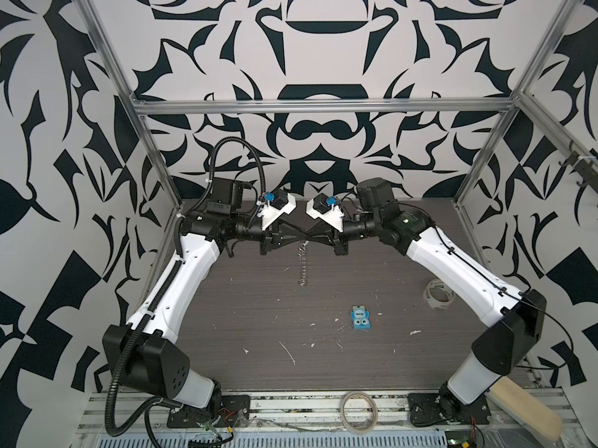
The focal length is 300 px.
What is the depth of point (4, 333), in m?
0.552
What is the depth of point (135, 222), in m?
0.980
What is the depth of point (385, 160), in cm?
114.0
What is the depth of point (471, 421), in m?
0.736
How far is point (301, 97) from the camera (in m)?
0.931
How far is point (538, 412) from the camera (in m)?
0.726
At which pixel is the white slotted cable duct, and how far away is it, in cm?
(245, 441), 71.6 cm
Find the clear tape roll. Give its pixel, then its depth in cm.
(374, 403), 75.8 cm
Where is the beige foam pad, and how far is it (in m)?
(548, 423), 0.713 m
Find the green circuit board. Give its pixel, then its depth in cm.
(461, 446), 71.6 cm
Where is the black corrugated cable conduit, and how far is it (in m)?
(112, 428), 0.361 m
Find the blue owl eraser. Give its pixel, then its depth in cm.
(361, 317), 89.9 cm
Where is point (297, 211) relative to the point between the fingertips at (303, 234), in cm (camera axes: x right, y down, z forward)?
-1.2, -4.7, -8.5
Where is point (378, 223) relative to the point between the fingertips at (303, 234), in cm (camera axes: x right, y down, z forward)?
15.0, -2.2, -10.2
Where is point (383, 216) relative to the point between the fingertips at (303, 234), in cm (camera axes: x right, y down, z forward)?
15.8, -3.7, -10.5
